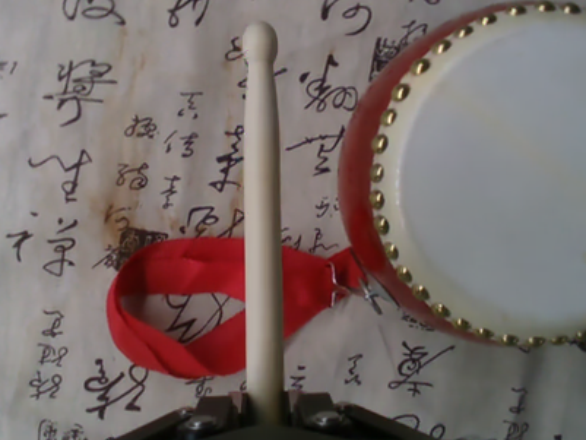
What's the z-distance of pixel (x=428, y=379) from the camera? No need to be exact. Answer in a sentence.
Pixel (x=428, y=379) appears at a camera distance of 17 inches.

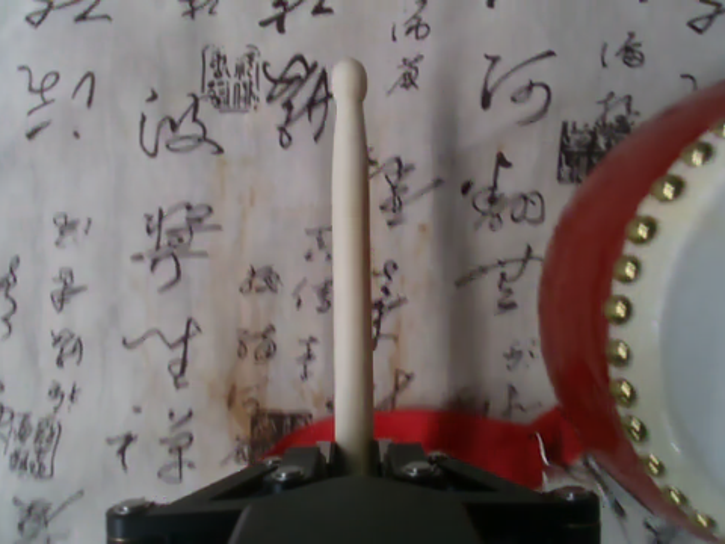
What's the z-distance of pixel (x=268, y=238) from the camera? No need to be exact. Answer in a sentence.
Pixel (x=268, y=238) appears at a camera distance of 13 inches.

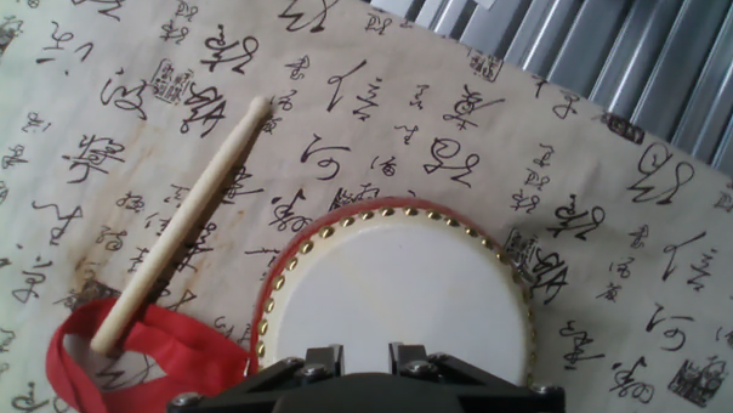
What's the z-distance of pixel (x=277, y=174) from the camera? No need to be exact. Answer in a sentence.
Pixel (x=277, y=174) appears at a camera distance of 17 inches.

